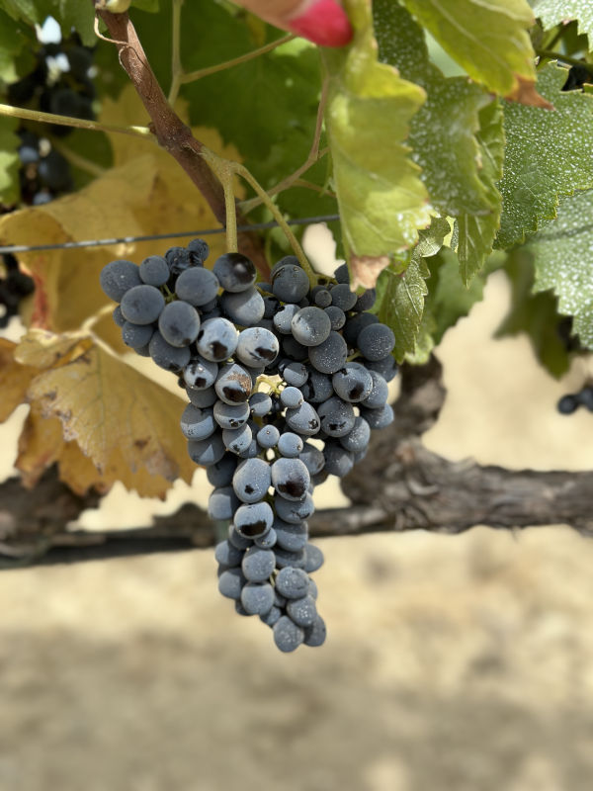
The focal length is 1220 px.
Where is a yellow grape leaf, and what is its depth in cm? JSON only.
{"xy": [108, 413], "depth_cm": 53.1}
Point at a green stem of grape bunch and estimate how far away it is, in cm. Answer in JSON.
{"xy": [230, 206], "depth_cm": 41.5}
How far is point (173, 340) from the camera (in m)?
0.396
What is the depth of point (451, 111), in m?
0.388
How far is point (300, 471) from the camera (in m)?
0.423
